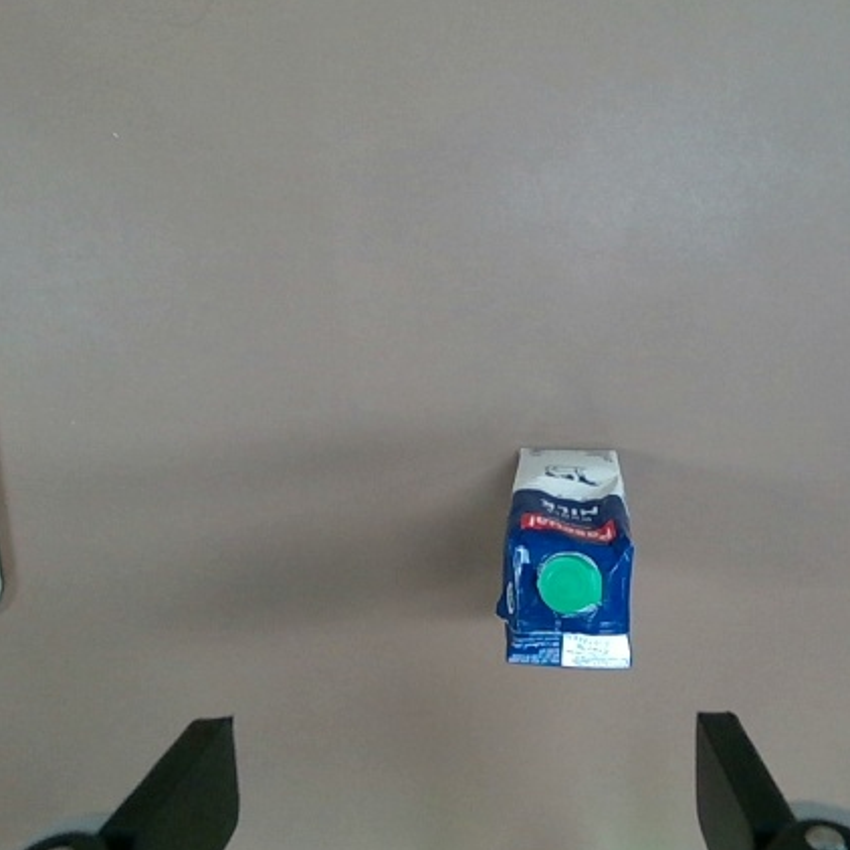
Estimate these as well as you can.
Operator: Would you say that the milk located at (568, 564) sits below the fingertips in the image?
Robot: No
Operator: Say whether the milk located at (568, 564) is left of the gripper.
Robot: No
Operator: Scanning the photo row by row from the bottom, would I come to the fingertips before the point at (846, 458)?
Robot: Yes
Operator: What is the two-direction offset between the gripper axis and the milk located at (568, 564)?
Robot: Right: 4.1 cm, then down: 3.8 cm
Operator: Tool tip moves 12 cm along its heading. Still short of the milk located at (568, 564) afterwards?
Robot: Yes
